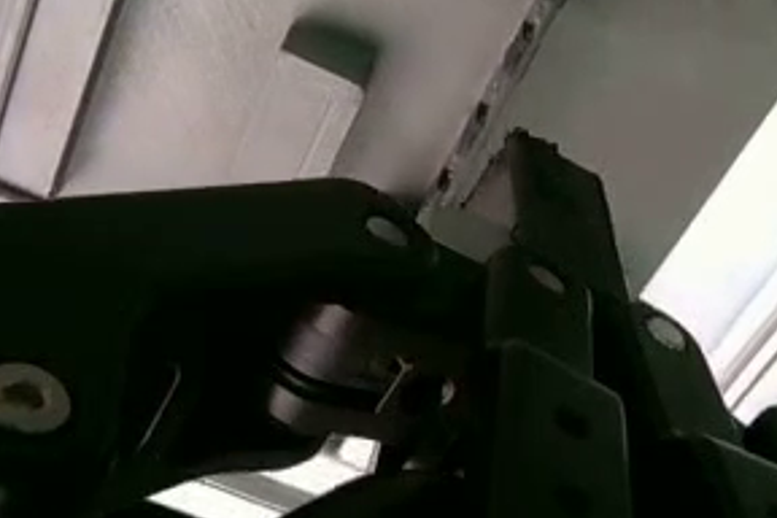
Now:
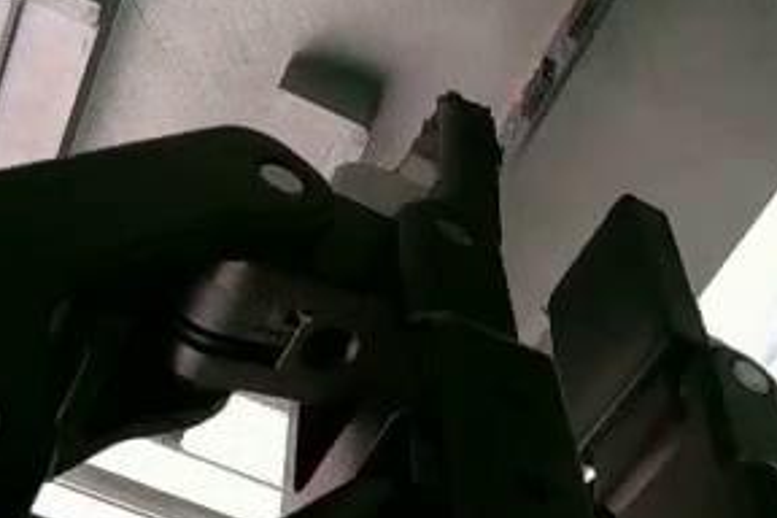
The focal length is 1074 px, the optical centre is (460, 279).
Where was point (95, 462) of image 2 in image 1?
hidden
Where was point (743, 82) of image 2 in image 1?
[709, 46]
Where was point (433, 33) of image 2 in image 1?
[422, 0]
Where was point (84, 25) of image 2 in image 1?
out of view
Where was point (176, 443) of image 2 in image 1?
hidden
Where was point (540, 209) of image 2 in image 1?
hidden
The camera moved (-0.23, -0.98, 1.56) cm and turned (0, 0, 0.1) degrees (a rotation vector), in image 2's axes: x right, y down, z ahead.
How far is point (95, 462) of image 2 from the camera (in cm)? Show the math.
Same point in image 1: hidden, so can't triangulate
Depth ≈ 24.5 cm
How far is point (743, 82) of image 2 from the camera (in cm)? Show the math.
Same point in image 1: (709, 46)
Lens distortion: small
Without the rotation = (709, 46) rotated by (0, 0, -0.1) degrees = (709, 46)
Shift in y = 46 − 82 = -36 px
Pixels from centre = 46 − 279 = -233 px
Depth = (focal length × move down − pixels from centre × move ahead) ÷ shift = (1074 × (-0.98) − (-233) × 1.56) ÷ (-36) = (-1052.52 − (-363.48)) ÷ (-36) = -689.04 ÷ (-36) = 19.1 cm
